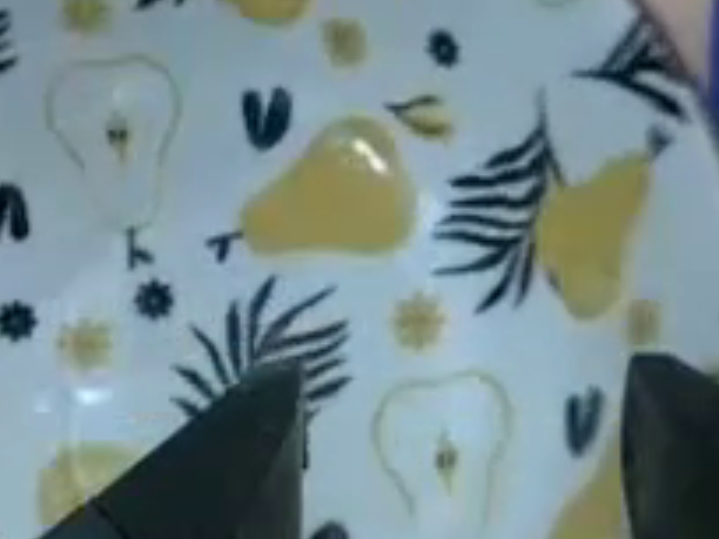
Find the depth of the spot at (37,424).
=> 16.2 centimeters
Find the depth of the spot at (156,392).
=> 16.4 centimeters
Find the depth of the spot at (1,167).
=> 16.1 centimeters
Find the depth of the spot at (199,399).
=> 16.3 centimeters
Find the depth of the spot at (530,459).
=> 14.3 centimeters
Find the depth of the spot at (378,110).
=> 15.6 centimeters
